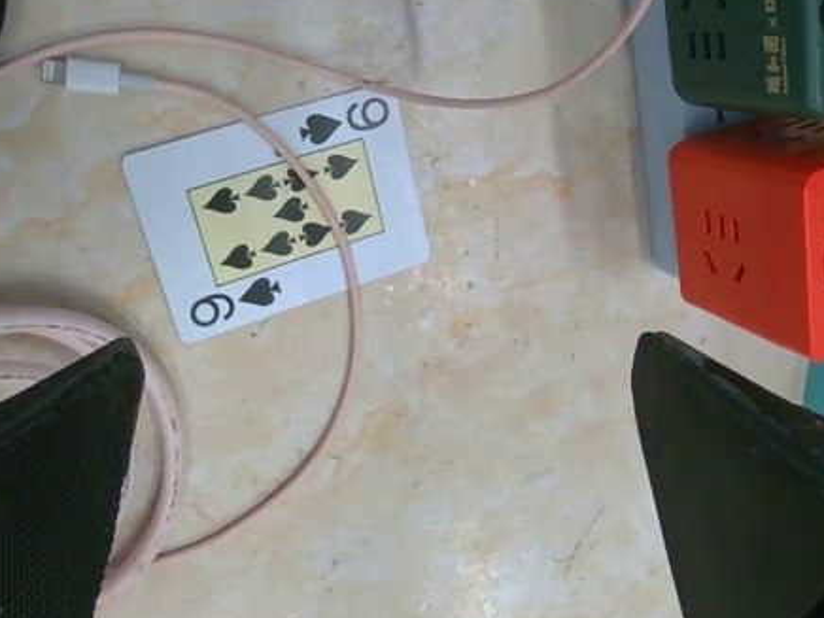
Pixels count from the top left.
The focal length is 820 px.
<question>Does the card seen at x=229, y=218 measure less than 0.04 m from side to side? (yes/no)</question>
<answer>No.</answer>
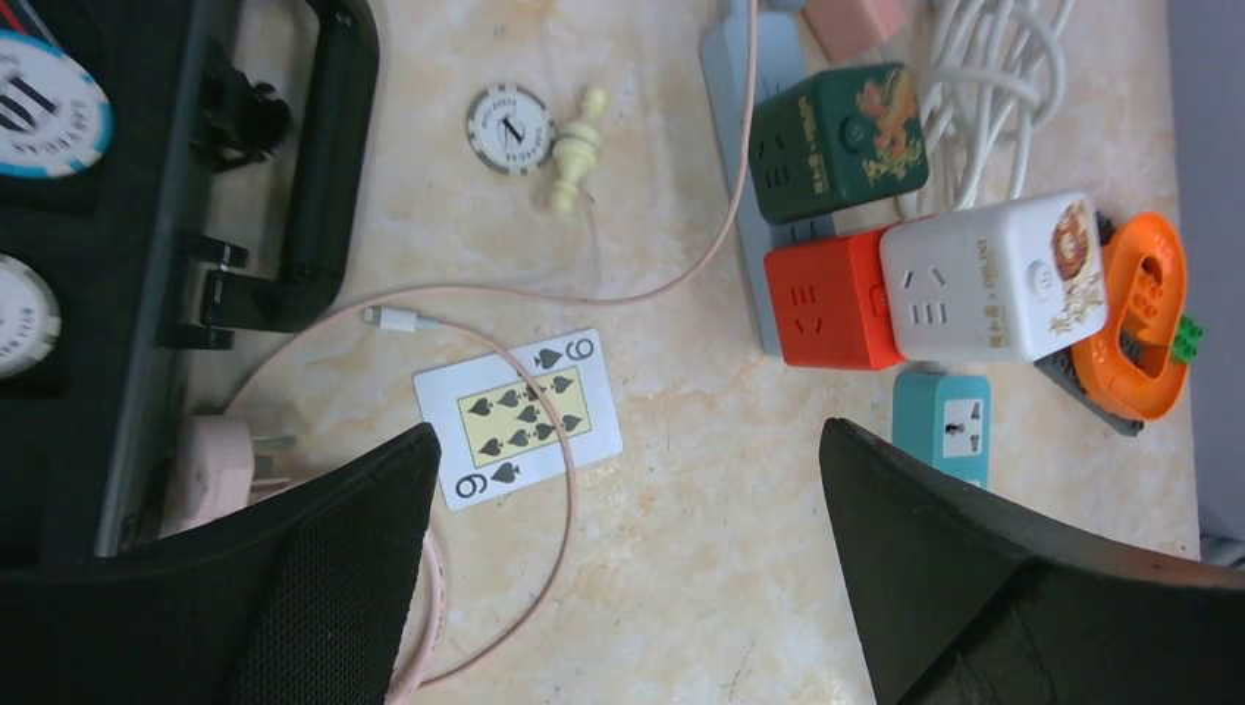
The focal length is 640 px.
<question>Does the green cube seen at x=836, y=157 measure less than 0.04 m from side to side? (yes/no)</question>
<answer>No.</answer>
